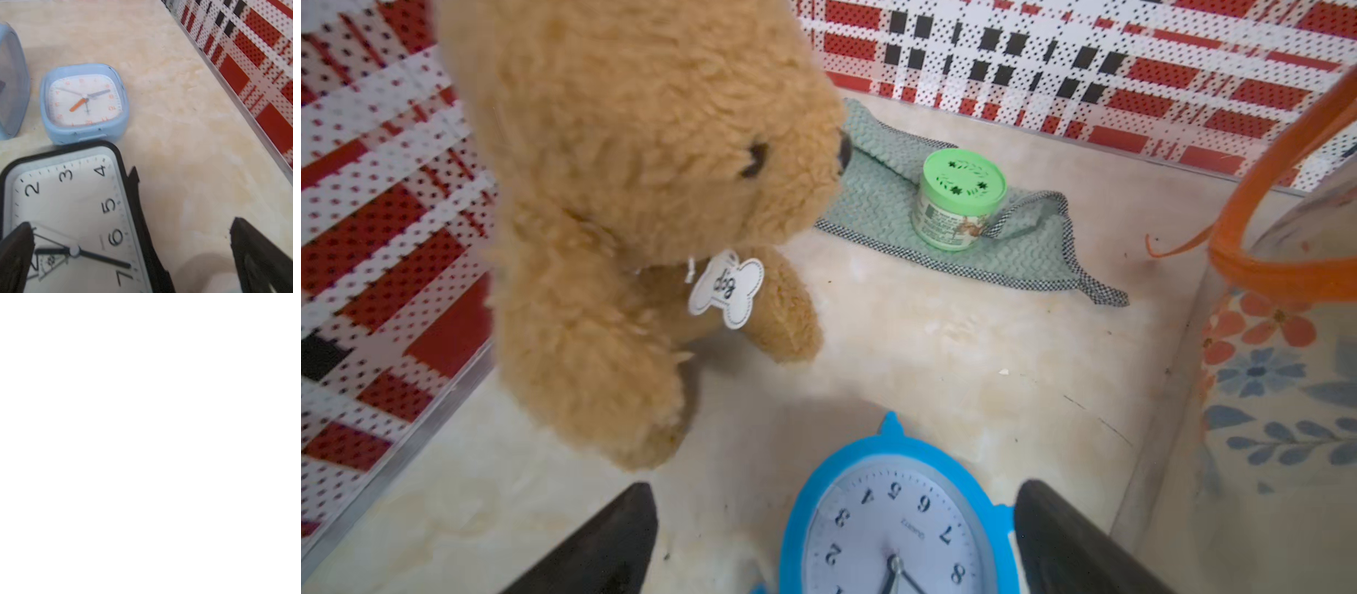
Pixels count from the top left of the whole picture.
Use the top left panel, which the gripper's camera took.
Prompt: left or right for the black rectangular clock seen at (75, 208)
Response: left

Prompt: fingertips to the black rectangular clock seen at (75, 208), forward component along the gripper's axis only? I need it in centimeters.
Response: 4.9 centimeters

